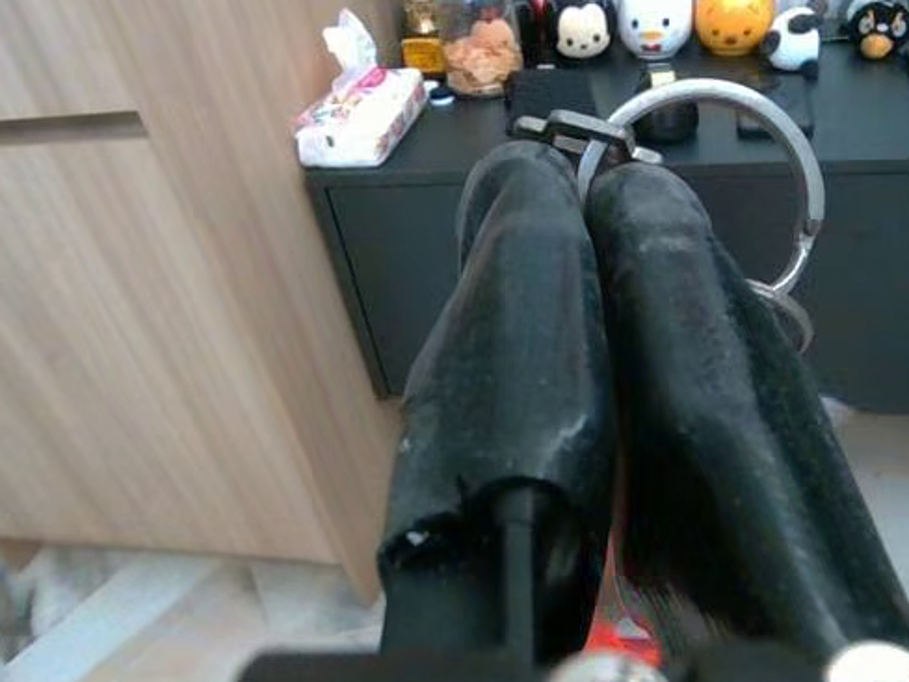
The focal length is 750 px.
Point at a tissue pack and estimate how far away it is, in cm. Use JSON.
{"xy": [359, 112], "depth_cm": 80.9}
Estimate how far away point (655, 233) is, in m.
0.072
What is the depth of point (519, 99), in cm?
86.3
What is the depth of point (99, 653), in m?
0.980
